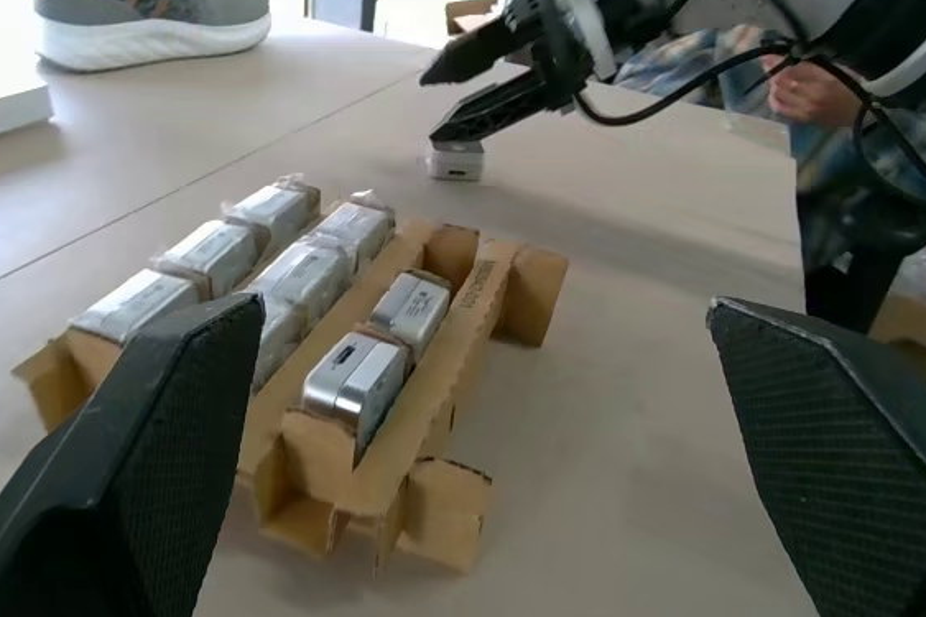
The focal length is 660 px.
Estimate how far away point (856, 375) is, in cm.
7.0
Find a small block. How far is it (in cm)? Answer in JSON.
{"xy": [456, 163], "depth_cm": 46.4}
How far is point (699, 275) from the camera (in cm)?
39.3
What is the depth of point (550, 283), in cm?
30.1
